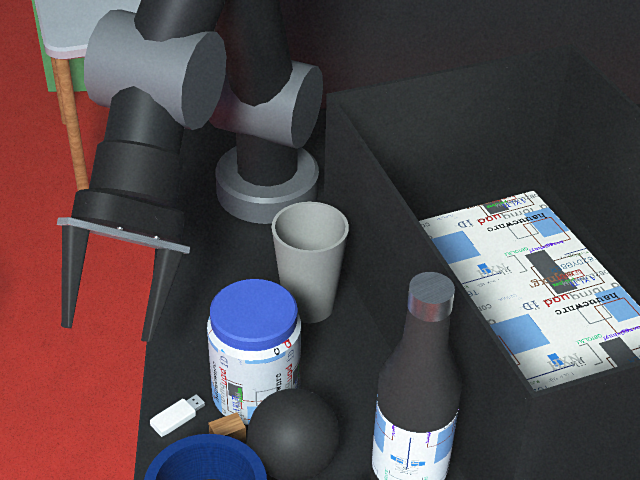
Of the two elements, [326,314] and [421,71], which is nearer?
[326,314]

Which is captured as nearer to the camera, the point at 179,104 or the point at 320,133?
the point at 179,104

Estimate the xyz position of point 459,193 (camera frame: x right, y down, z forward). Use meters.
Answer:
(0.147, -0.049, 1.119)

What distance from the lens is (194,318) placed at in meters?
0.994

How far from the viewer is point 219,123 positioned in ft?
3.424

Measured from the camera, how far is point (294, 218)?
97.2 cm

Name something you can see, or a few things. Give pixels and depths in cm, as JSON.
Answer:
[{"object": "USB stick", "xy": [176, 415], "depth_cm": 89.9}, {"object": "cup", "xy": [310, 266], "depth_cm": 93.2}]

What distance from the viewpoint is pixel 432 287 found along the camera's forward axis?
0.702m

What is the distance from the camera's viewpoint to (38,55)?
3020mm

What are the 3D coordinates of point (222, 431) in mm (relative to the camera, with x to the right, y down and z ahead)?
(-80, 157, 871)

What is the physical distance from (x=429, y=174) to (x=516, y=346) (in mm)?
251

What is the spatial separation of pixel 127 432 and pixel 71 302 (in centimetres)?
127.1

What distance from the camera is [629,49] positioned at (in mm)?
1325

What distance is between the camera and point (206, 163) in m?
1.168

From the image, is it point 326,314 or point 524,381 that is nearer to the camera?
point 524,381

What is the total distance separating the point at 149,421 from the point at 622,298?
1.398ft

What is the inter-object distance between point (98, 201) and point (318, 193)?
1.149 feet

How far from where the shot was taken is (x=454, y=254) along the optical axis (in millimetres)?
989
